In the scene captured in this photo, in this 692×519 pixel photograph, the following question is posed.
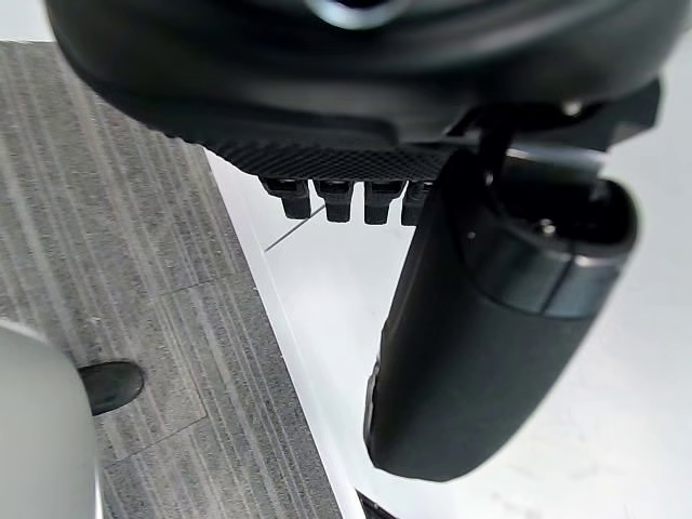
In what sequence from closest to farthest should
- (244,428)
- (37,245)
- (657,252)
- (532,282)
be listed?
(532,282) → (657,252) → (37,245) → (244,428)

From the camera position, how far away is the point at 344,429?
497mm

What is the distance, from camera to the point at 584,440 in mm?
199

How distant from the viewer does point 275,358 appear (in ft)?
2.019

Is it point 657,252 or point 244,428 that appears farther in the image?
point 244,428

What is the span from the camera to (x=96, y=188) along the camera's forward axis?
0.509m

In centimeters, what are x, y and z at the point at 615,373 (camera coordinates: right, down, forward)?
(13.5, 5.2, 17.2)

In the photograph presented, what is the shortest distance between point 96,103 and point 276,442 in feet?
2.129

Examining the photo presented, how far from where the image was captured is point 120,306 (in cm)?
50.6

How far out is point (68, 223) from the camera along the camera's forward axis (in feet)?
1.595

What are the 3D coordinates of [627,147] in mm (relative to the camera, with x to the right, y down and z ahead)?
(116, -56, 142)

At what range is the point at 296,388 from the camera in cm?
61.9

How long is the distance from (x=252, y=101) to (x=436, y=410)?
5.9cm

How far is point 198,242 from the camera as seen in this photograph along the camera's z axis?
22.58 inches

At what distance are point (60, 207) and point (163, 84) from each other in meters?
0.620

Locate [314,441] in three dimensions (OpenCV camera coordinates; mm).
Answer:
(-93, 326, 639)

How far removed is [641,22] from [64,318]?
648mm

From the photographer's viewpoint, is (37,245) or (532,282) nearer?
(532,282)

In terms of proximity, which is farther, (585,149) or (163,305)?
(163,305)

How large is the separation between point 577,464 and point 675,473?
2.08 inches

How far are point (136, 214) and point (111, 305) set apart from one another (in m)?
0.150

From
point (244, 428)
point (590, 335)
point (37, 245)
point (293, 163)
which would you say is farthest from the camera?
point (244, 428)

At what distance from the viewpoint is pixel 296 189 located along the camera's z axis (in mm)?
123
